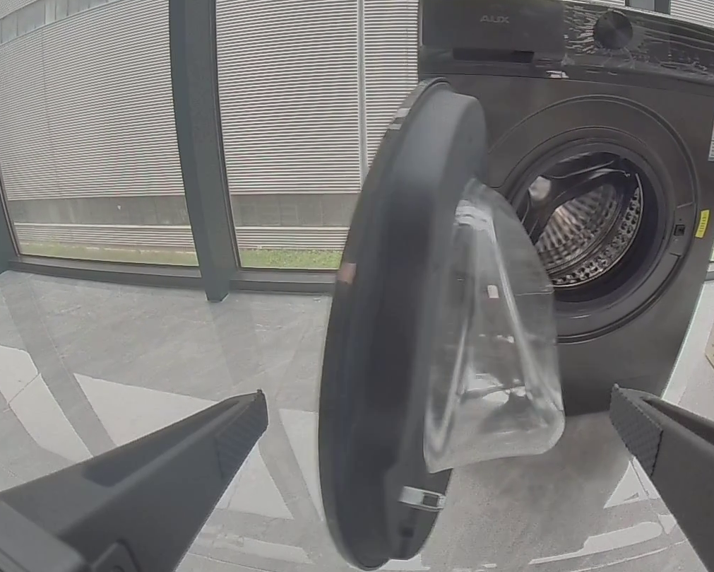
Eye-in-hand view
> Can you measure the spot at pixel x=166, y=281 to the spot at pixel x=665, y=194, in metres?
Roughly 1.654 metres in a straight line.
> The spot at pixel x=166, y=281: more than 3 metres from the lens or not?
No
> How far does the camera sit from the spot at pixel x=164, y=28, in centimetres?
About 105.7 centimetres from the camera.
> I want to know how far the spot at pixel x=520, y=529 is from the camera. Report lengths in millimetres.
Roughly 562 millimetres from the viewpoint.
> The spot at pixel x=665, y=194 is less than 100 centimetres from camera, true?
Yes
